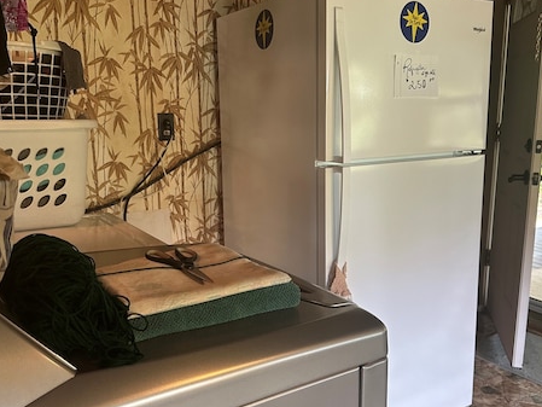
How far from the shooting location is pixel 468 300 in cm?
211

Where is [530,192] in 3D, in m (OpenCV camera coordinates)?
(1.14, -0.05, 2.38)

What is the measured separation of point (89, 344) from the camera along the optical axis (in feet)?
2.42

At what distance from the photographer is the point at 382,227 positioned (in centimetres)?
183

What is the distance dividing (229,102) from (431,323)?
115 cm

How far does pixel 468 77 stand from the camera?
6.30 feet

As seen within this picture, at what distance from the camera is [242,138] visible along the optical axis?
83.8 inches

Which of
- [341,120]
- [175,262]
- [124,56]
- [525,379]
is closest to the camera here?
[175,262]

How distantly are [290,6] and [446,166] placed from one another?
2.51 ft

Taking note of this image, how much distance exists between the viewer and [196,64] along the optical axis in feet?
7.32

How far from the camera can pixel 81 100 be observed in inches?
79.5

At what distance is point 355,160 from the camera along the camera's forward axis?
5.60 feet

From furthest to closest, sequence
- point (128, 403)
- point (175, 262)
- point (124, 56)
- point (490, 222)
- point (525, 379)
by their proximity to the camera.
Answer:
1. point (490, 222)
2. point (525, 379)
3. point (124, 56)
4. point (175, 262)
5. point (128, 403)

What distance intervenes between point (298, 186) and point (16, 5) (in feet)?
3.16

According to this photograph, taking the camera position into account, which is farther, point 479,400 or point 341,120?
point 479,400

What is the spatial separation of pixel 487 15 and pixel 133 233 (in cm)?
142

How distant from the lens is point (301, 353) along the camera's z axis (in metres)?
0.82

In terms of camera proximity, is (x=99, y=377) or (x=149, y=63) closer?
(x=99, y=377)

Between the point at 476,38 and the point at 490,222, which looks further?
the point at 490,222

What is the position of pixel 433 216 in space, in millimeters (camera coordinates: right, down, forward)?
(585, 48, 1948)

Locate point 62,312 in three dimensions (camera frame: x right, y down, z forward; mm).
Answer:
(-283, 148, 749)

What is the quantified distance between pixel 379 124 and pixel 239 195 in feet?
2.28

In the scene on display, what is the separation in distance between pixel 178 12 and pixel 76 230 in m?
1.05
